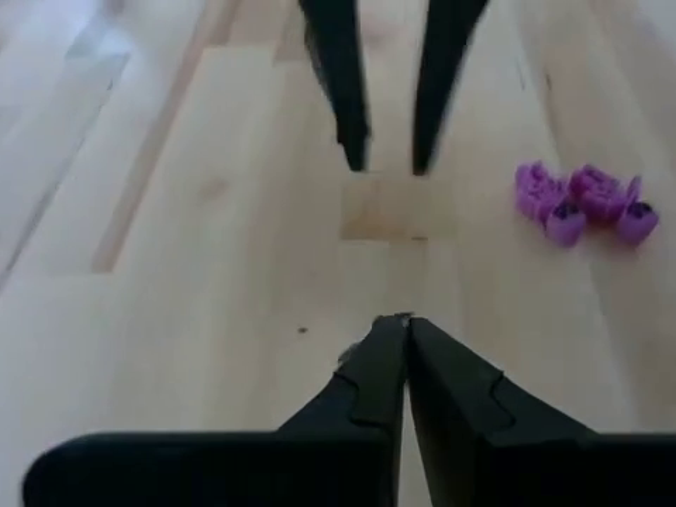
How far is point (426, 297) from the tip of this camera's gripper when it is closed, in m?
0.049

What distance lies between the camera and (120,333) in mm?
163

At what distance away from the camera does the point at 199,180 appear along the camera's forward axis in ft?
0.666

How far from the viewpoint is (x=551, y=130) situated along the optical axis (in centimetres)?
19.6

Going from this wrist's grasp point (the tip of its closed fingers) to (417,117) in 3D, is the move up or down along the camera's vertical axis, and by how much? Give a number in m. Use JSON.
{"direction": "up", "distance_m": 0.050}

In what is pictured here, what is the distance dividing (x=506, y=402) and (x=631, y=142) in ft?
0.561

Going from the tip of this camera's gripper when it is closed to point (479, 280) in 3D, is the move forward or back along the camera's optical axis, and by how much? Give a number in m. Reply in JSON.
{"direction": "forward", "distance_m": 0.048}

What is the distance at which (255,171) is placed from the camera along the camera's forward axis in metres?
0.202

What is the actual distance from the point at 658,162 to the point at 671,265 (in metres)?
0.051

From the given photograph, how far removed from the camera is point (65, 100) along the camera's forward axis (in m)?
0.252

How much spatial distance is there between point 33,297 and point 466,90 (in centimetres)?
20.5

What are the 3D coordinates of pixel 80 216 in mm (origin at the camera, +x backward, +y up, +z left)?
(-199, 16, 109)

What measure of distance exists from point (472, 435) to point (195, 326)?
0.121m

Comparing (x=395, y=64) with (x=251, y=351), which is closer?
(x=251, y=351)

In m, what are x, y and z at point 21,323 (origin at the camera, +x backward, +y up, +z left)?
(-0.171, -0.025, 0.114)

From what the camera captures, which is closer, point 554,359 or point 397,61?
point 554,359

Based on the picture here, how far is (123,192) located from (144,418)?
0.344 ft

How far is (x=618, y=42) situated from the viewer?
0.742 ft

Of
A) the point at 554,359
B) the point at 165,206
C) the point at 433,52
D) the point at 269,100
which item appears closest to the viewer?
the point at 433,52

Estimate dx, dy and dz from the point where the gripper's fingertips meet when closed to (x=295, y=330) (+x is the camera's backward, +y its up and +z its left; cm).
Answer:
(-4.6, -0.6, 3.1)

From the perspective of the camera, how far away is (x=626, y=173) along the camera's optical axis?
0.176m

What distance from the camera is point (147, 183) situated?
206 mm

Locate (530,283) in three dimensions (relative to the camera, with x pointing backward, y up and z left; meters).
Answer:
(-0.153, -0.010, -0.066)

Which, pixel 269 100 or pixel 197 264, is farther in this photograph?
pixel 269 100

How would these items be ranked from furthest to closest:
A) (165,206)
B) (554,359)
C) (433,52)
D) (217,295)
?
1. (165,206)
2. (217,295)
3. (554,359)
4. (433,52)

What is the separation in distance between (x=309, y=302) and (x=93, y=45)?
233mm

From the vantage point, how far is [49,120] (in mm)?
243
